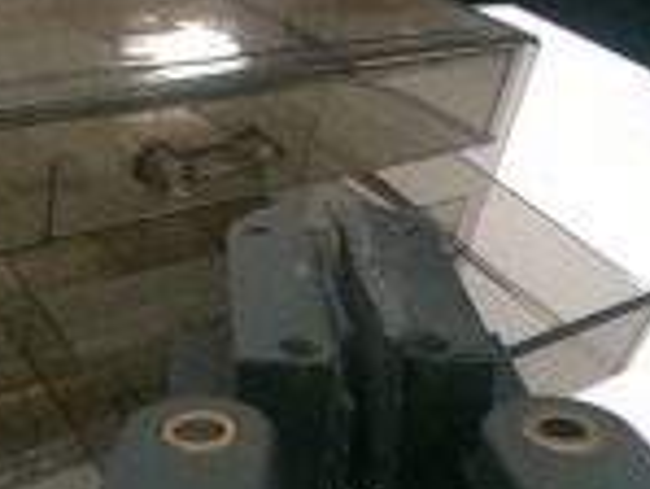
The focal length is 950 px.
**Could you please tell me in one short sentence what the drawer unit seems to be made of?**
It seems to be made of clear plastic, such as acrylic.

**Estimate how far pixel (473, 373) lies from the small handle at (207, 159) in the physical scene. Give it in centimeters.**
13.4cm

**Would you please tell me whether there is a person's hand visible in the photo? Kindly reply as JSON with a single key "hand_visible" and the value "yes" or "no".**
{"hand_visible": "no"}

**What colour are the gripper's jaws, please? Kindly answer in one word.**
Grey

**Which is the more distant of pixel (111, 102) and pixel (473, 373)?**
pixel (111, 102)

